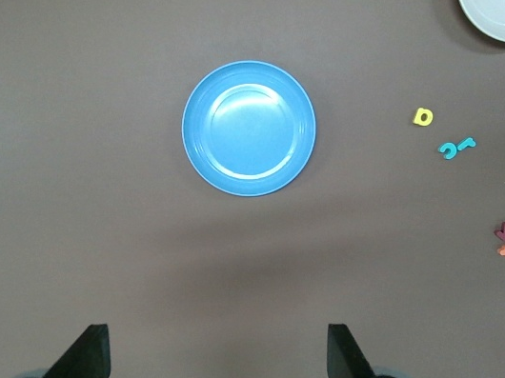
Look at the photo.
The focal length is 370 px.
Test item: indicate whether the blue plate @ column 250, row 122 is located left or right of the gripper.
right
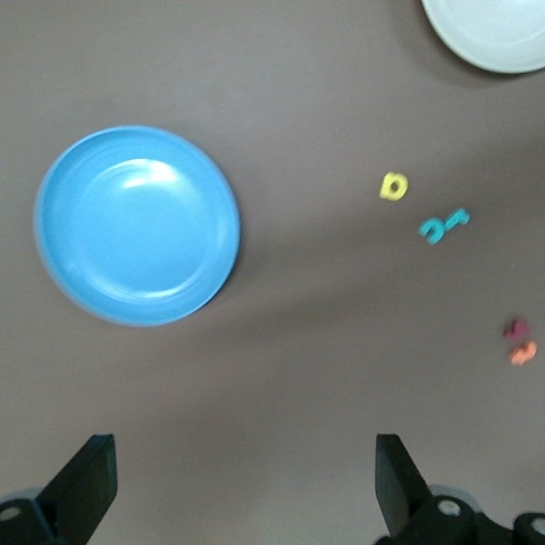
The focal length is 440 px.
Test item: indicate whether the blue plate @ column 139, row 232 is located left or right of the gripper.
left
